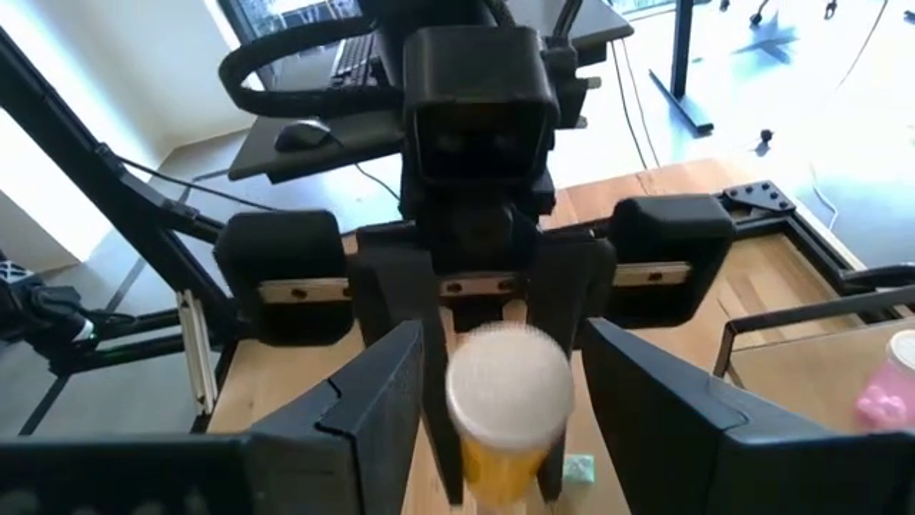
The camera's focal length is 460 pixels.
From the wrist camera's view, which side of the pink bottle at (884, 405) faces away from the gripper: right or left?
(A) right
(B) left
A
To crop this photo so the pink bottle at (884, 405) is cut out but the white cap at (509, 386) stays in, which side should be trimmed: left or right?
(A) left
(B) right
B
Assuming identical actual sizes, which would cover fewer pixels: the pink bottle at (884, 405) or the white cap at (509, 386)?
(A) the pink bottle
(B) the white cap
A
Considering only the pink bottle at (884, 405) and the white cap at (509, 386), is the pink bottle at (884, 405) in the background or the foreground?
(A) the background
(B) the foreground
A
